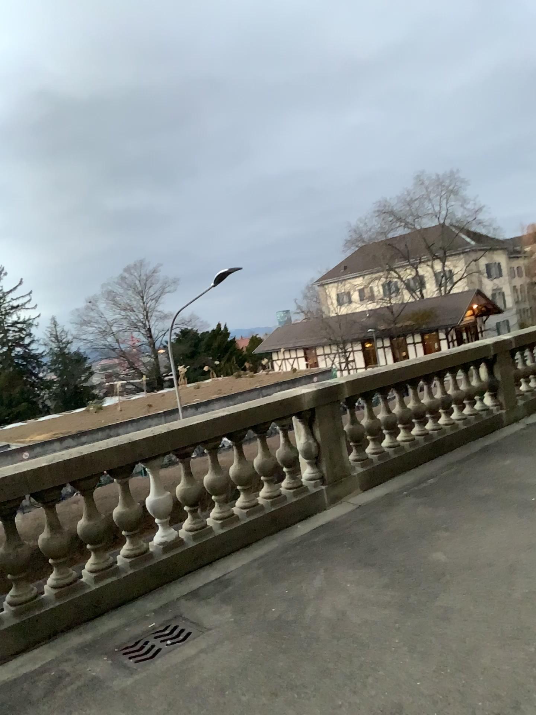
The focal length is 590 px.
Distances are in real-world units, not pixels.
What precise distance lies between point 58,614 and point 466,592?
2.45 meters

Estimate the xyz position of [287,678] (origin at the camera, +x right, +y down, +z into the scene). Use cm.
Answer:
(10, 152, 273)

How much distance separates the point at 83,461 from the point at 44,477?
27 cm

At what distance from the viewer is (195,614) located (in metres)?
3.64

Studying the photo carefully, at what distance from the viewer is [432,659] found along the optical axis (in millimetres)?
2650

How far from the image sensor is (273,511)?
16.2ft

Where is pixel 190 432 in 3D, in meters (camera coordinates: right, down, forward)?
(-0.58, 0.62, 4.43)

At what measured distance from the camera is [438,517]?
4.47 metres

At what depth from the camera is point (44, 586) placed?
3.71m

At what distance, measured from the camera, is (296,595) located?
363 cm

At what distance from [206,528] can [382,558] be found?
139cm

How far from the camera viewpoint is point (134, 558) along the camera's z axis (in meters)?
4.10

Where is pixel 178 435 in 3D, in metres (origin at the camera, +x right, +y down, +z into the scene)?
(-0.65, 0.64, 4.37)

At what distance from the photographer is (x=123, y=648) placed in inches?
132

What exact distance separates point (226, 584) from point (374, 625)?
1292mm

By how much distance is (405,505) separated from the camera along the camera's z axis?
489cm
